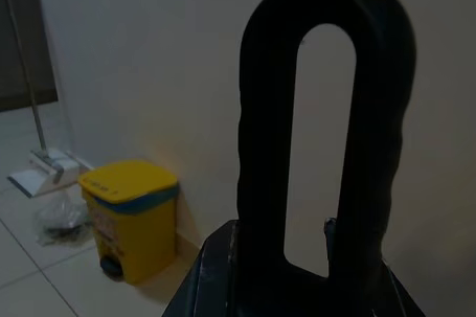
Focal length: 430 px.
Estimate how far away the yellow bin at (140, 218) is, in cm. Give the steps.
Real span ≈ 20.3 cm
Opposite edges: (94, 231), (175, 209)
Span in pixels = √((175 − 94)² + (231 − 209)²) = 84 px
Distance from the camera = focal length × real span ÷ span in pixels = 430 × 20.3 ÷ 84 = 103.9 cm
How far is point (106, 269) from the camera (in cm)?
105.6
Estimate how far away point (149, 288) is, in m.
1.036
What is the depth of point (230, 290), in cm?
7.2
